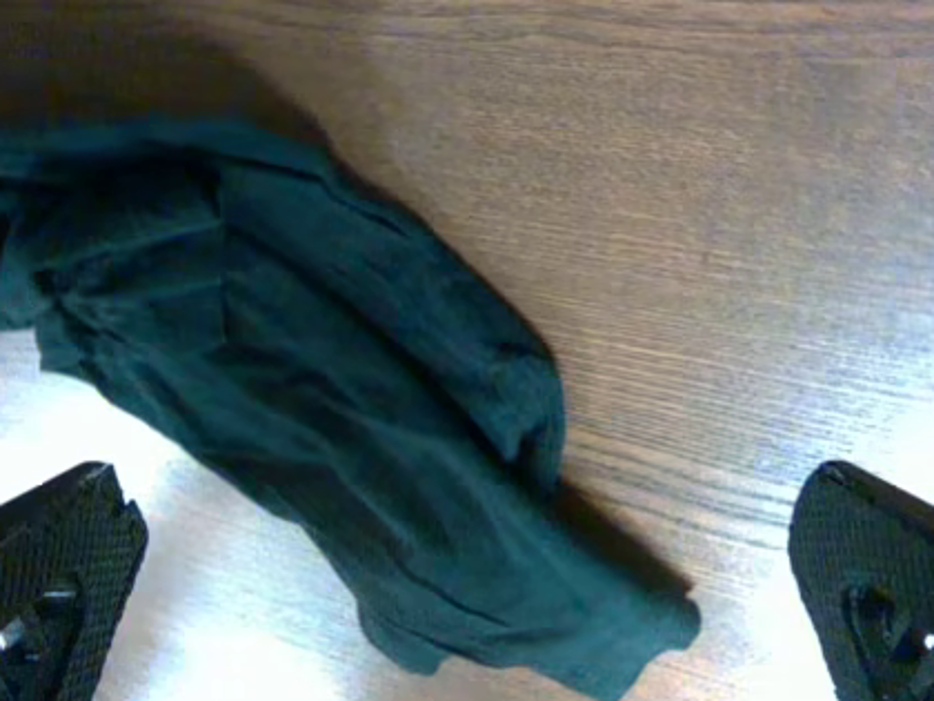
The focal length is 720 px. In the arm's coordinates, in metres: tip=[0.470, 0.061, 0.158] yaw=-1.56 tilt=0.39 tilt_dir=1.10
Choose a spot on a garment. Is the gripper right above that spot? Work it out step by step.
Garment: pixel (225, 285)
Spot straight below the gripper: (633, 301)
Offset right in the picture ≈ -0.161 m
Offset up in the picture ≈ -0.006 m (as if seen from straight overhead; perspective puts the point's pixel above the landing spot)
Picture right, in the arm's axes = (cos(yaw), sin(yaw)) = (cos(-1.56), sin(-1.56)) = (0.011, -1.000)
Picture up, in the arm's axes = (-sin(yaw), cos(yaw)) = (1.000, 0.011)
Move = offset right × picture right + offset up × picture up = -0.161 × (0.011, -1.000) + (-0.006) × (1.000, 0.011) = (-0.008, 0.161) m
New position = tip + move = (0.470, 0.061) + (-0.008, 0.161) = (0.462, 0.222) m
Distance to move = √((-0.008)² + 0.161²) = 0.161 m
Lined up (within 0.02 m)? 0.161 ≥ 0.02, so no
